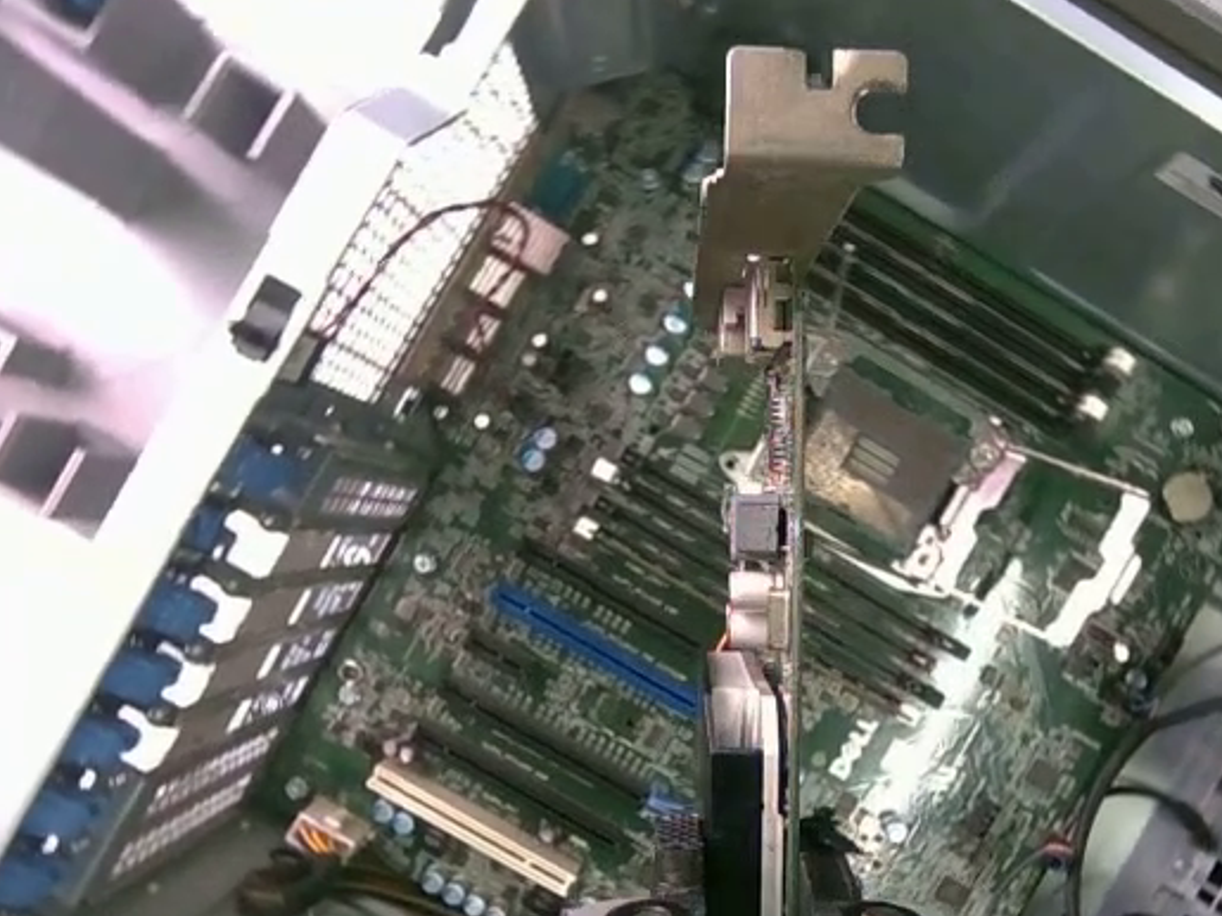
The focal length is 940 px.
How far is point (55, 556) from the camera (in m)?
0.37
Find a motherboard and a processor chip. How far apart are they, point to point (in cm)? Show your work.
Motherboard: pixel (1026, 494), depth ≈ 36.5 cm
Processor chip: pixel (883, 463), depth ≈ 36.0 cm
Gap across the image ≈ 5.8 cm
Depth gap = 36.5 - 36.0 = 0.5 cm
Total distance = sqrt(gap across the image^2 + depth gap^2) = sqrt(5.8^2 + 0.5^2) = 5.8 cm
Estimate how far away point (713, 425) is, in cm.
35.9
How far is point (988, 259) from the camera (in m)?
0.36
